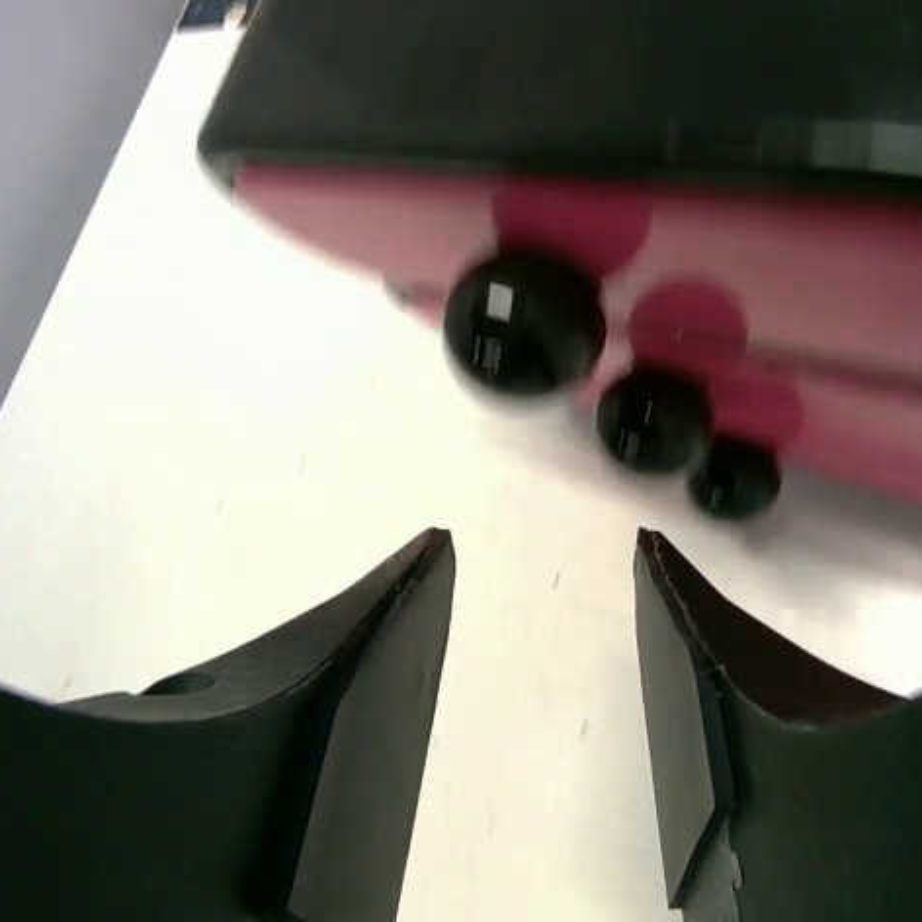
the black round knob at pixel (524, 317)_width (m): 0.029
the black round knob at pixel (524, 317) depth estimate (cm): 13.3
